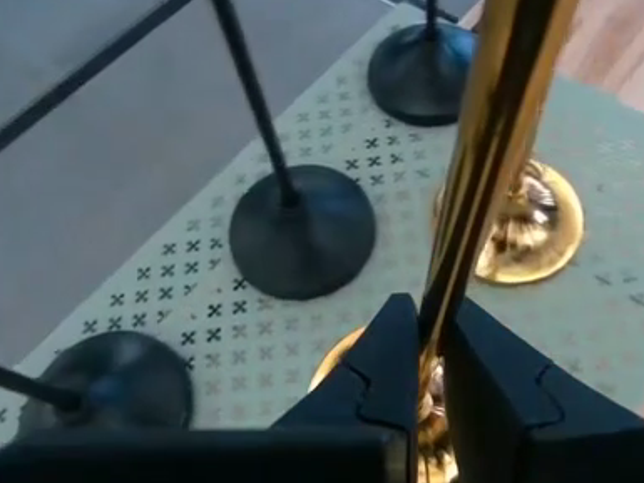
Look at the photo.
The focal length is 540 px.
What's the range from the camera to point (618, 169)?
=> Roughly 25.2 centimetres.
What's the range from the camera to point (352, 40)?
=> Roughly 165.5 centimetres.
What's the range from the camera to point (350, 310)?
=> Roughly 24.4 centimetres.
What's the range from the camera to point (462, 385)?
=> Roughly 8.0 centimetres.
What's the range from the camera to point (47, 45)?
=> Roughly 188.4 centimetres.
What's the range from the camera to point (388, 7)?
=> Roughly 169.5 centimetres.
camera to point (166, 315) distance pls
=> Roughly 25.8 centimetres.
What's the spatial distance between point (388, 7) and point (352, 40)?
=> Roughly 18.0 centimetres.
